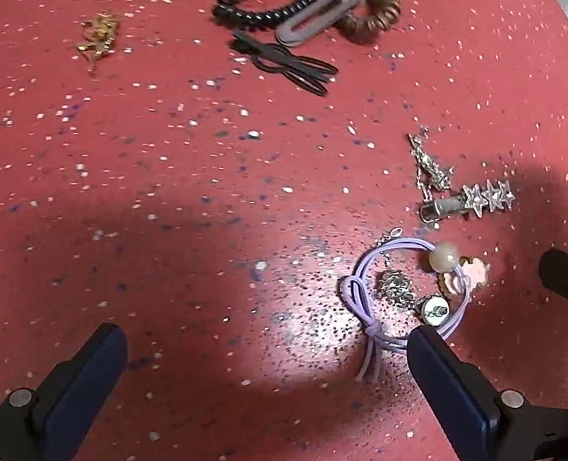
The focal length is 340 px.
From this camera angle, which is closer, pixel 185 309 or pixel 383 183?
pixel 185 309

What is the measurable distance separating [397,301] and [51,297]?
0.491 feet

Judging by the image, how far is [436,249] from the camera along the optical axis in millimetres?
134

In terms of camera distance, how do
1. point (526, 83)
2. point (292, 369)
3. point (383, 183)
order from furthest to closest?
point (526, 83) → point (383, 183) → point (292, 369)

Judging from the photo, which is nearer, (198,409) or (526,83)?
(198,409)

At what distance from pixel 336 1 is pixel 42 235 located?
18.9 centimetres

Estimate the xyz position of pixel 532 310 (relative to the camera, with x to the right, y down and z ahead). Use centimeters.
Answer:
(13.7, 4.3, 14.5)

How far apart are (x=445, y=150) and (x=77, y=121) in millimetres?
185

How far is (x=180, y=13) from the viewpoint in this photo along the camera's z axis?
0.517 feet

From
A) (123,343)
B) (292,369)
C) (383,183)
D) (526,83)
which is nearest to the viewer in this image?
(123,343)

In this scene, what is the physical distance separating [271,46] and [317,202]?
86mm

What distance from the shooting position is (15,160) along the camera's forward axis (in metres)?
0.130

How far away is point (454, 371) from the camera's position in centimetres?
8.1

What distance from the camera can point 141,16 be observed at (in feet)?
0.508

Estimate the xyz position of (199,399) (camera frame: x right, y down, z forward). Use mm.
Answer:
(-33, 67, 120)

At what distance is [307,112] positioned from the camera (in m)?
0.151

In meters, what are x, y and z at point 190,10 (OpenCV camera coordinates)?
(-0.052, -0.126, 0.159)

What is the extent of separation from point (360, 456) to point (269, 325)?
7.4 cm

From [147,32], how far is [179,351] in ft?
0.537

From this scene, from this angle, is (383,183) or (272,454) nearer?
(272,454)

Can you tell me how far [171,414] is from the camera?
0.384ft

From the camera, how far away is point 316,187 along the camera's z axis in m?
0.143

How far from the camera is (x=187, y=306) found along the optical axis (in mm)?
127
